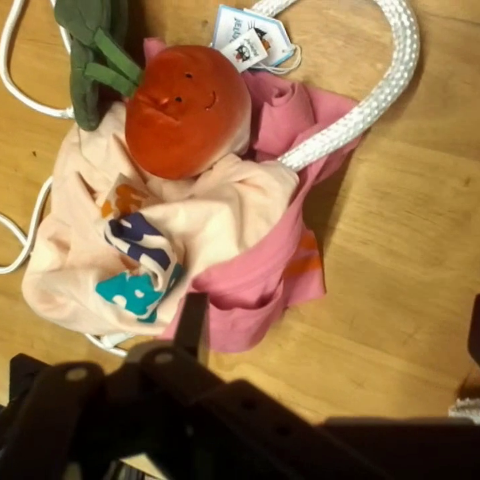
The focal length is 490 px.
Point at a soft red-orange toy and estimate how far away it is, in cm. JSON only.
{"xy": [189, 102], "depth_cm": 27.0}
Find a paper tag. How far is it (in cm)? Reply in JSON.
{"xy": [237, 21], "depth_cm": 31.3}
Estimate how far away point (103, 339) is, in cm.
44.7
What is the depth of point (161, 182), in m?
0.331
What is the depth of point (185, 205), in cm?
27.4
